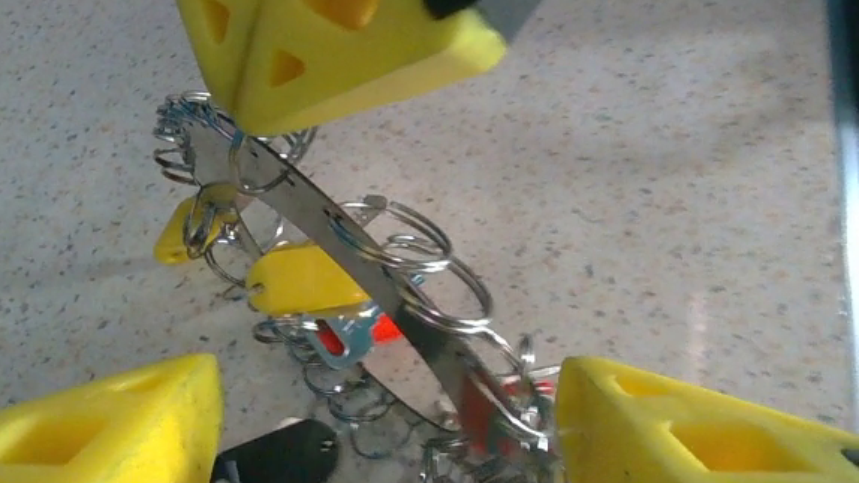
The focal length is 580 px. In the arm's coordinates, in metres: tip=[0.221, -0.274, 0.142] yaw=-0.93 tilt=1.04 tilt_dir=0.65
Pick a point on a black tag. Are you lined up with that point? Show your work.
Black tag: at (279, 465)
Going straight down, the gripper lands at: (395, 469)
Offset right in the image ≈ -0.041 m
Offset up in the image ≈ 0.000 m
Image right, in the arm's axes = (cos(yaw), sin(yaw)) = (cos(-0.93), sin(-0.93)) = (0.598, -0.802)
Image up, in the arm's axes = (-sin(yaw), cos(yaw)) = (0.802, 0.598)
Move = offset right · image right + offset up · image up = -0.041 · (0.598, -0.802) + 0.000 · (0.802, 0.598) = (-0.025, 0.033) m
Target = tip + move = (0.221, -0.274) + (-0.025, 0.033) = (0.196, -0.241) m
Length of the move = √((-0.025)² + 0.033²) = 0.041 m
Lined up (within 0.02 m)? 0.041 ≥ 0.02, so no
